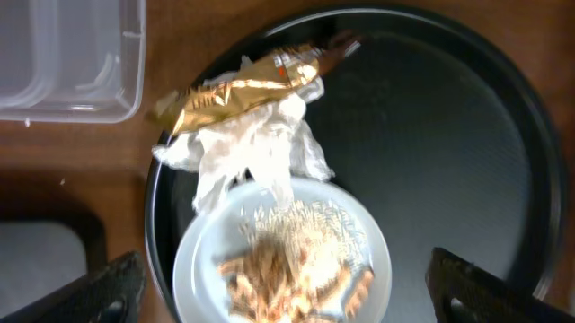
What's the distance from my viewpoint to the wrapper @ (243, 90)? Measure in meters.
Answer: 0.197 m, roughly.
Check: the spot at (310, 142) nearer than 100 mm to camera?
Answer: no
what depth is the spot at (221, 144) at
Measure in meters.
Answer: I'd say 0.224 m.
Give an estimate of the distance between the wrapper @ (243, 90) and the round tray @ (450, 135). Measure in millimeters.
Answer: About 191 mm, straight-line.
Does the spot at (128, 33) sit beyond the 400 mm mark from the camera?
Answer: no
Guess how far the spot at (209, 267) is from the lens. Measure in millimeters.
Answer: 260 mm, roughly.
